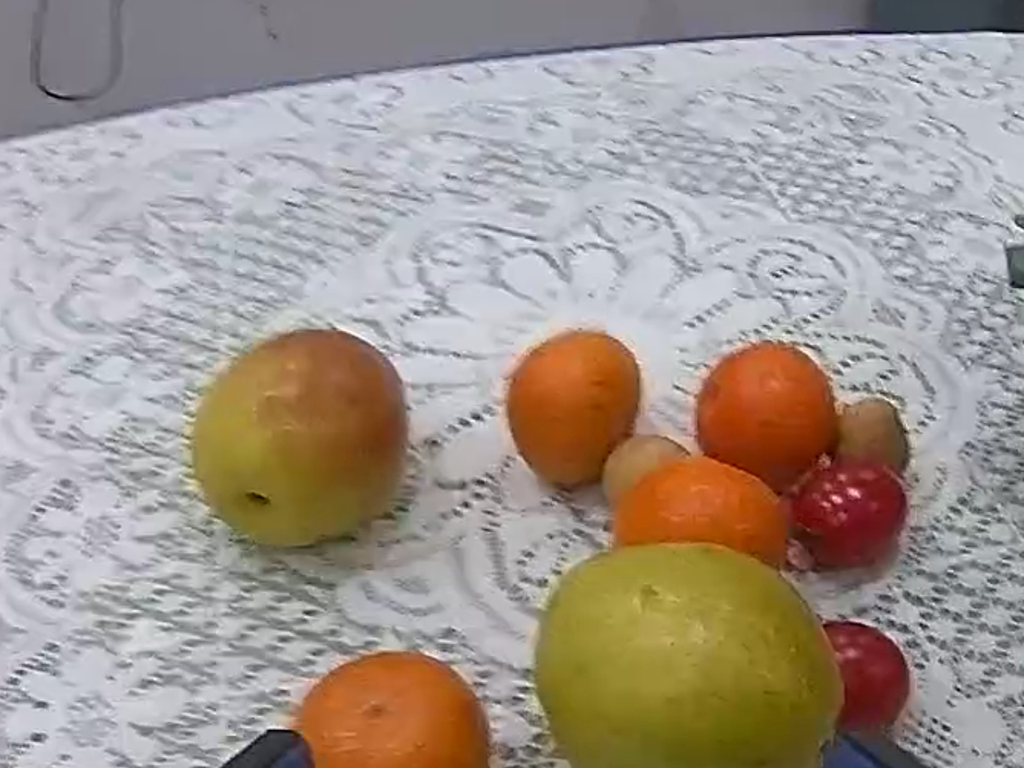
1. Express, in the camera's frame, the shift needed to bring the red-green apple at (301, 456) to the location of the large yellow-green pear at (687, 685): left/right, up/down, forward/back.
right 10 centimetres, down 5 centimetres, back 7 centimetres
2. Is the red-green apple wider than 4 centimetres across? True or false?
true
